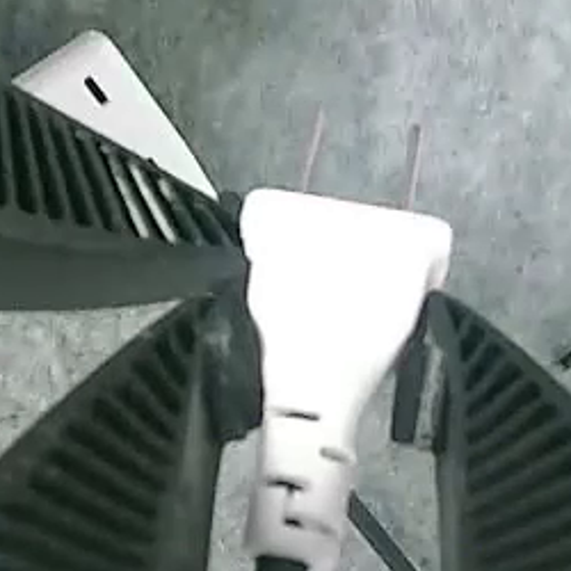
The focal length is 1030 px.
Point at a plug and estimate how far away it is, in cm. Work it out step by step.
Pixel: (336, 270)
Opposite edges: (288, 557), (350, 202)
Size in pixels = √((350 - 288)² + (557 - 202)²) = 360 px
Real size ≈ 4.0 cm
Distance from the camera = focal length × real size / size in pixels = 1030 × 4.0 / 360 = 11.4 cm
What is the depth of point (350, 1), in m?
0.26
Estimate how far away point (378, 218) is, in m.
0.12
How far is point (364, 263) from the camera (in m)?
0.12
